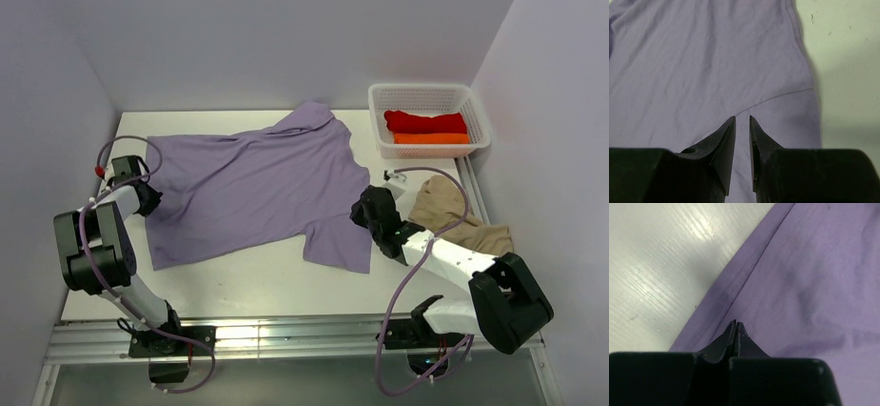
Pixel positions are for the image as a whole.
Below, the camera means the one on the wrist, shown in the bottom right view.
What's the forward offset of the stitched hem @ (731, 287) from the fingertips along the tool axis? 2.6 centimetres
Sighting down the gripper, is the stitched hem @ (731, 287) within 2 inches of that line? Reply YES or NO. YES
